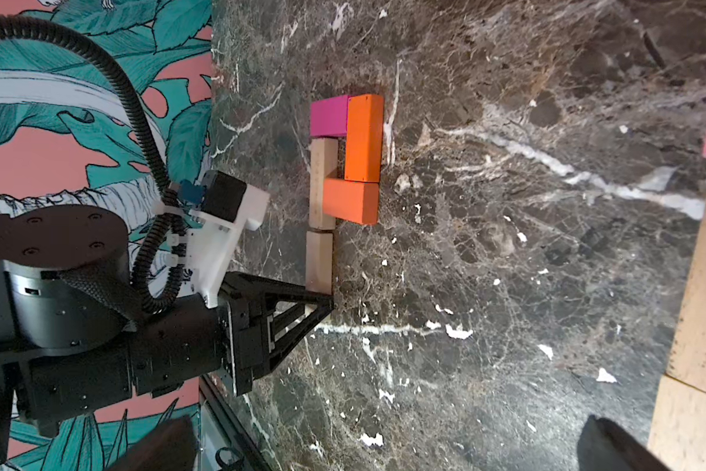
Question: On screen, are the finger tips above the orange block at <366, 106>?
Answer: No.

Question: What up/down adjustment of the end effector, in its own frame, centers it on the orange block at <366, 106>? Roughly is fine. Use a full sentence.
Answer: The up/down offset of the orange block at <366, 106> from the tool axis, in the gripper's frame, is 2 cm up.

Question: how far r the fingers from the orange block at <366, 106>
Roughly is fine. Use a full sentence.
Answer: Distance from the claw tips to the orange block at <366, 106> is estimated at 23 cm.

